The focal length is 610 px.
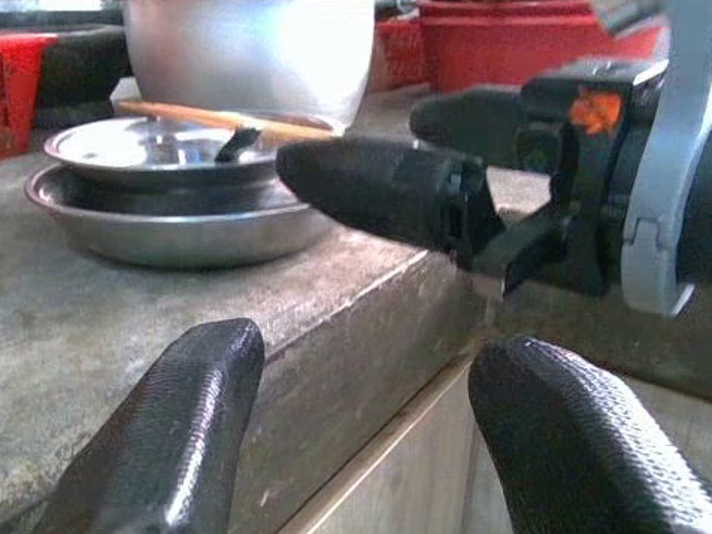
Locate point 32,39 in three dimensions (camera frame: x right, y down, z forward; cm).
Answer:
(-22.8, -16.0, 41.8)

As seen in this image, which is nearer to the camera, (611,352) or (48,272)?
(48,272)

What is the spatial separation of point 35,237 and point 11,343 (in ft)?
0.37

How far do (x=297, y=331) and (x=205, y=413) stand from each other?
0.14m

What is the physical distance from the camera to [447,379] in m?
0.33

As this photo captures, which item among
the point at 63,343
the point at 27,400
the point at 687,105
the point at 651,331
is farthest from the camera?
the point at 651,331

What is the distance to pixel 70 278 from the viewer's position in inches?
9.61

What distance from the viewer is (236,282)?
0.24 metres

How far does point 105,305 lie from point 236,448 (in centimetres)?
15.9

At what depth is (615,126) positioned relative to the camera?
5.80 inches

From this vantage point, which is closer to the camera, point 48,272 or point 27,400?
point 27,400

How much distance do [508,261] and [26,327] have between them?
6.48 inches

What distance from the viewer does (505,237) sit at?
0.16 metres

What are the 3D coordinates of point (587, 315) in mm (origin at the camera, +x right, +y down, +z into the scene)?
(123, 26, 327)

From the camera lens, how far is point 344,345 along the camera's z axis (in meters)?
0.23

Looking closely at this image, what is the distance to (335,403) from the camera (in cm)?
23.6

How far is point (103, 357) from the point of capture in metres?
0.19

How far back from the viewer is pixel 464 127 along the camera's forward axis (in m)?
0.21

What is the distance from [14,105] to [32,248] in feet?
0.71

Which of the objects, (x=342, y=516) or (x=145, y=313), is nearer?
(x=145, y=313)

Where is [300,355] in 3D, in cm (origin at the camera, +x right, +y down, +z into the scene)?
(-1.9, 3.1, 20.8)

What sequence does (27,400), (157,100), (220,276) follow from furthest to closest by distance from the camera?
(157,100)
(220,276)
(27,400)

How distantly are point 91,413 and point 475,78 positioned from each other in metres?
0.55
